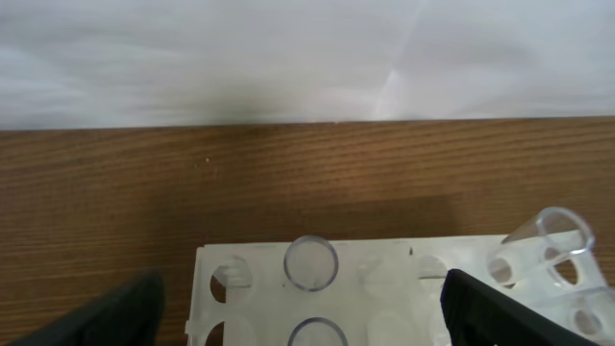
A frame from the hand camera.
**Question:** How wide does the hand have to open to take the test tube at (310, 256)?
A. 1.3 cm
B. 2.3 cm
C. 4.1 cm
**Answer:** B.

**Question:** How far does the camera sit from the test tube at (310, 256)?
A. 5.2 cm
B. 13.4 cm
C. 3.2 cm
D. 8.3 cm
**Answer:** B.

